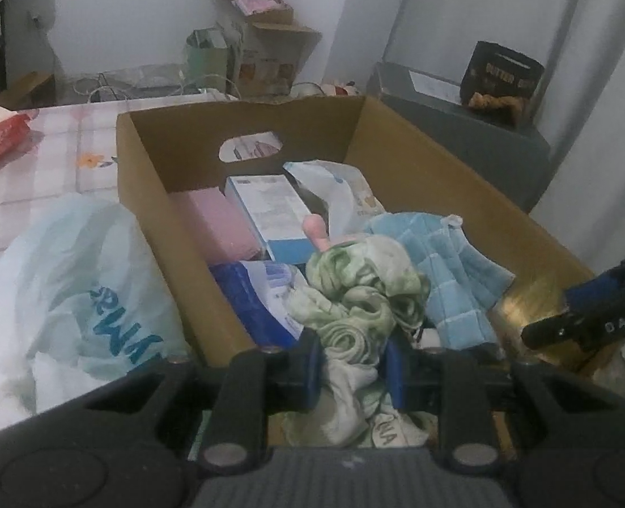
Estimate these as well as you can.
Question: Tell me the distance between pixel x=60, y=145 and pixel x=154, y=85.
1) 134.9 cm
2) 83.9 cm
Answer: 1) 134.9 cm

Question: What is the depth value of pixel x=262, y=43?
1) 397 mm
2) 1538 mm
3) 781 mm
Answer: 2) 1538 mm

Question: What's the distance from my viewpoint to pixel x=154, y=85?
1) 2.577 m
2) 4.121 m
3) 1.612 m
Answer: 3) 1.612 m

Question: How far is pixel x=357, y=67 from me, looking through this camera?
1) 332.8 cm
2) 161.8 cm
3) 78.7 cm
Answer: 2) 161.8 cm

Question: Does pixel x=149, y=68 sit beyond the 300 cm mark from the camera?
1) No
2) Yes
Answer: 1) No

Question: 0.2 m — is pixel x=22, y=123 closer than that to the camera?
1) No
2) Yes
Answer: 1) No

